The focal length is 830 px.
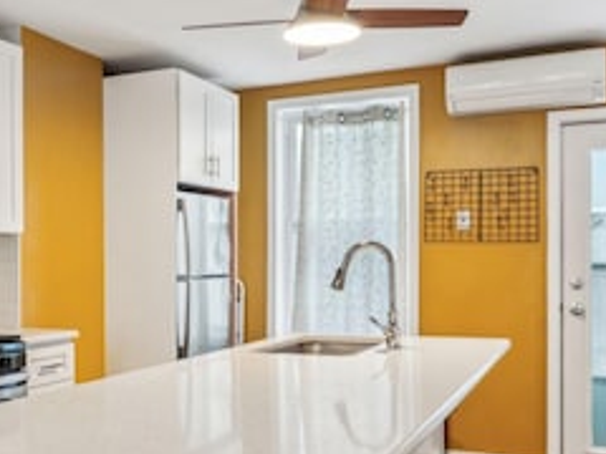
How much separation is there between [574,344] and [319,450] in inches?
140

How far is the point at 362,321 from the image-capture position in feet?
17.0

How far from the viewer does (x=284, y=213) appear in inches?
211

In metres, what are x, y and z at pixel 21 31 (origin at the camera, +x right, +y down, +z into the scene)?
(-1.33, -0.92, 3.76)

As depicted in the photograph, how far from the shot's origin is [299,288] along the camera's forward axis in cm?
531

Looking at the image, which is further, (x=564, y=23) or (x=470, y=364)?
(x=564, y=23)

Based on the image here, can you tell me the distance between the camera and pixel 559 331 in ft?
15.3

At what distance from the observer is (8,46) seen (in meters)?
3.59

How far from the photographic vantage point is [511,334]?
4.75 metres

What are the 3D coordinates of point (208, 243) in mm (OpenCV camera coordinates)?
(-550, 93, 4692)

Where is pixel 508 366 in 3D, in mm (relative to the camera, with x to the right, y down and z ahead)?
(1102, 771, 4770)

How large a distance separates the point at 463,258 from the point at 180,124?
176 centimetres

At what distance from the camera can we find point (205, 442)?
144 cm

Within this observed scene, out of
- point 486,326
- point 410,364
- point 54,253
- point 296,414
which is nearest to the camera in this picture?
point 296,414

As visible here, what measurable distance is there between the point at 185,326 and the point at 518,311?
1.82 m

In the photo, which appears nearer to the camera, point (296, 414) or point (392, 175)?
point (296, 414)

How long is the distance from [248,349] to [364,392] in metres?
0.97

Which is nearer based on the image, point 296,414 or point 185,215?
point 296,414

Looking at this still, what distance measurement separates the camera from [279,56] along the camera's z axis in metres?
4.55

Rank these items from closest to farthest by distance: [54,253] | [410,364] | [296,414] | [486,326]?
1. [296,414]
2. [410,364]
3. [54,253]
4. [486,326]

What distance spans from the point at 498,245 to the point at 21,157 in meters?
2.63

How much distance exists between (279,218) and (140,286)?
1.29m

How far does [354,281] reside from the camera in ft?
17.0
